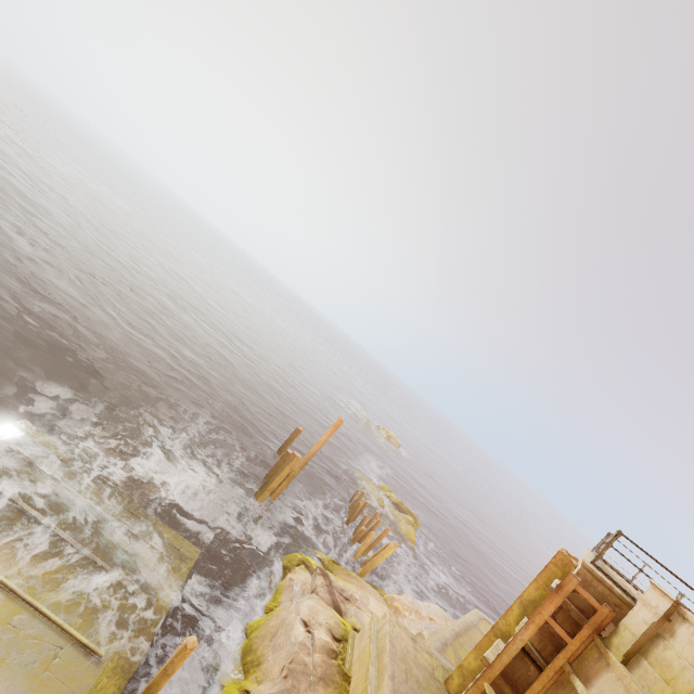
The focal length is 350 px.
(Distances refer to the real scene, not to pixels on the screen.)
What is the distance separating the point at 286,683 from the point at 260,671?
46.1 inches

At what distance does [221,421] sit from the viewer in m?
22.1

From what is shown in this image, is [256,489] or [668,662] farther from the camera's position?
[256,489]

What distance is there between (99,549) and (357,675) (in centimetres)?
756

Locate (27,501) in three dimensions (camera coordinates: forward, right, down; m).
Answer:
(9.01, -8.29, 4.01)

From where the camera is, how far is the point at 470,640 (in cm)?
1332

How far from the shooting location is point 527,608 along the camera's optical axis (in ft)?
29.7

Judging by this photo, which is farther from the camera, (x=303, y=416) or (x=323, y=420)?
(x=323, y=420)

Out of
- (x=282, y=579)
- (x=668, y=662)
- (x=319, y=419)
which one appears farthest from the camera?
(x=319, y=419)

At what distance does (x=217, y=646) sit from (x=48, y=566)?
16.0 ft

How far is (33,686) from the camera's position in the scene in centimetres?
622

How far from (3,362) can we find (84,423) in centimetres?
383

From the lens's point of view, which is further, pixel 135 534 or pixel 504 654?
pixel 135 534

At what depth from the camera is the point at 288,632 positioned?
972 centimetres

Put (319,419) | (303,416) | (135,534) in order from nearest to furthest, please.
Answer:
1. (135,534)
2. (303,416)
3. (319,419)

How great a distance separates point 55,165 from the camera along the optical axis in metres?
57.5

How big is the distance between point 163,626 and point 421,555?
838 inches

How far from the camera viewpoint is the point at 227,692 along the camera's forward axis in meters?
8.24

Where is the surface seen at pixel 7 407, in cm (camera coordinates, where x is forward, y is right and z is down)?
(1198, -1174, 208)

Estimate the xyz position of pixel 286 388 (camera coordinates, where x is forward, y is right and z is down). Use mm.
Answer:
(39812, -6905, 4790)

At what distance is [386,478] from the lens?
122ft

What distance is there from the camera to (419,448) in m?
73.9

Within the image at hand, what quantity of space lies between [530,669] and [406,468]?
41.9 meters
